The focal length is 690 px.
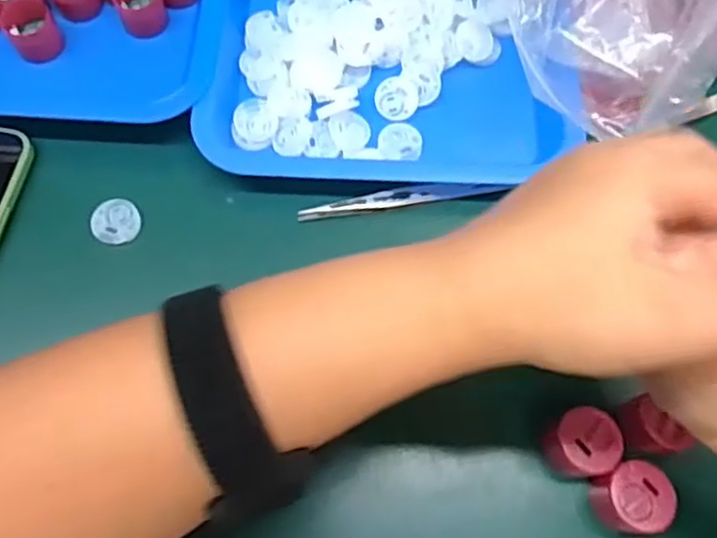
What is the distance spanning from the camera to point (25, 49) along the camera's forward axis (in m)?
0.41

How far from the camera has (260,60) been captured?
415 millimetres

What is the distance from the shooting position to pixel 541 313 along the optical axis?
0.21 metres

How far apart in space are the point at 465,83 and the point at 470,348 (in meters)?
0.25

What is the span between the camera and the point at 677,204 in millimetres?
227

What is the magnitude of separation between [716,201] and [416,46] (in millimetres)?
237

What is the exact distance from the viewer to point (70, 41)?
43.4cm

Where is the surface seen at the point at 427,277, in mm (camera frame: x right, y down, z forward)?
(21, 1, 220)

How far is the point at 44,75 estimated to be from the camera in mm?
424

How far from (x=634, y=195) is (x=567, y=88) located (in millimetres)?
188

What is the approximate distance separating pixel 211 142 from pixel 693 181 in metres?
0.25

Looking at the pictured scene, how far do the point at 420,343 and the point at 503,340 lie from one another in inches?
0.98

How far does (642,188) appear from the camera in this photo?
21.9cm

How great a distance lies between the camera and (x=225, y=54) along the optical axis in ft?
1.35

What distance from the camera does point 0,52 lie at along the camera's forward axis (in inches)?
17.06

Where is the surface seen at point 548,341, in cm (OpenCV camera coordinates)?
(5.6, 2.0, 21.4)

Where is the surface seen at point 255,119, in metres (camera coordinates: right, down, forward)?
(-0.061, -0.091, 0.404)

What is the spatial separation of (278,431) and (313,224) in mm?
204
